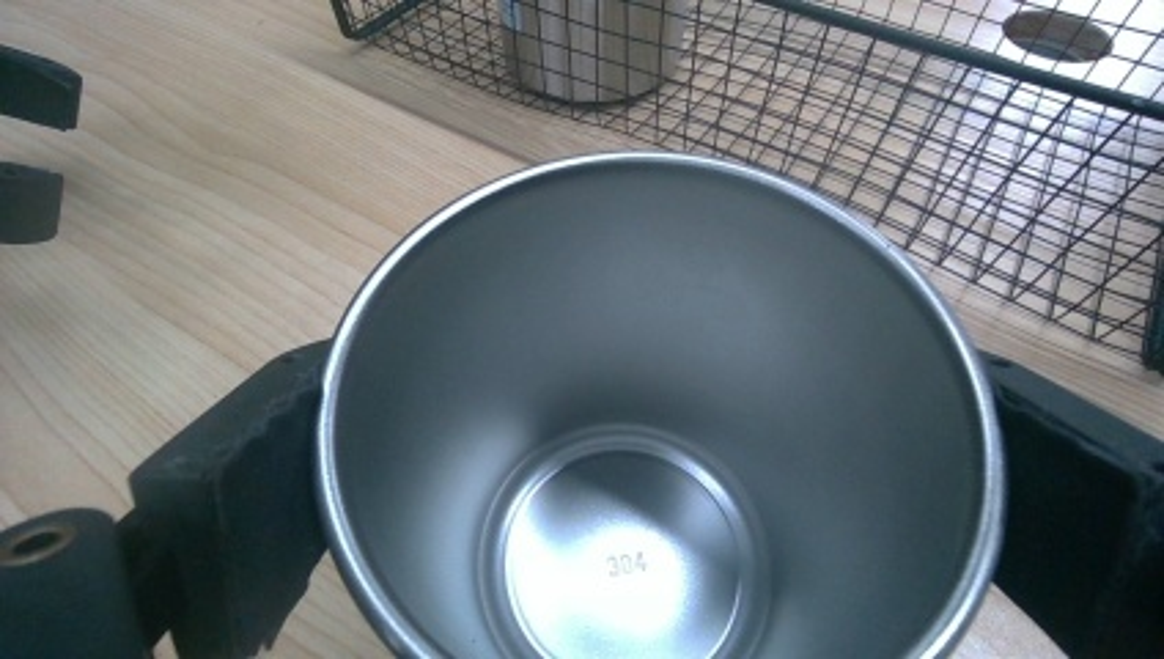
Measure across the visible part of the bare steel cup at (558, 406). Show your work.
Physical size ≈ 7.9 cm
Edges: (322, 406), (992, 406)
Size in pixels = 992 − 322 = 670 px
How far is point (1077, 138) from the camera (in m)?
0.253
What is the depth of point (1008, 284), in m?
0.210
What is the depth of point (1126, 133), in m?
0.255
